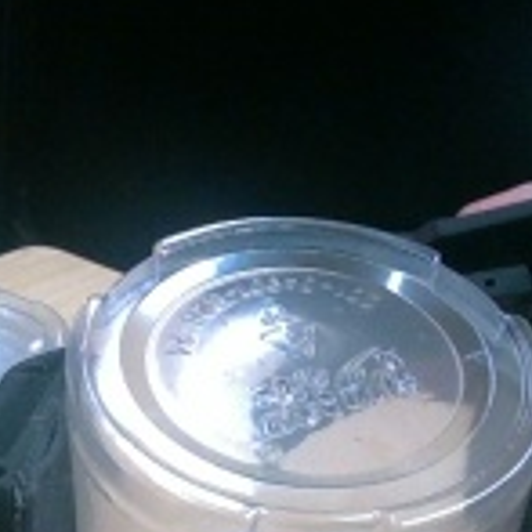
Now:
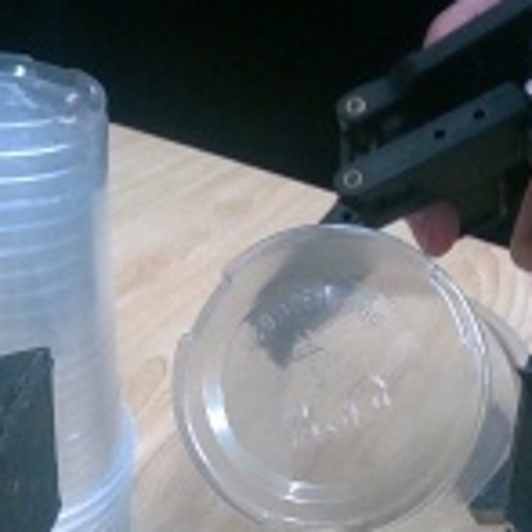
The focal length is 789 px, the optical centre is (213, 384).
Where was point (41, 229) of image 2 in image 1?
out of view
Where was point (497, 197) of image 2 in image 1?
moved
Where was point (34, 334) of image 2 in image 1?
out of view
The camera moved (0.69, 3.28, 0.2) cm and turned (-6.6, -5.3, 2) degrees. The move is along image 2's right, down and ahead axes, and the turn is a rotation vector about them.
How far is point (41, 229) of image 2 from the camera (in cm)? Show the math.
Match in image 1: out of view, so can't triangulate
Estimated depth ≈ 15.9 cm
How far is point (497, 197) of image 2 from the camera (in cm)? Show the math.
Match in image 1: it moved, so can't triangulate
Estimated depth ≈ 20.6 cm
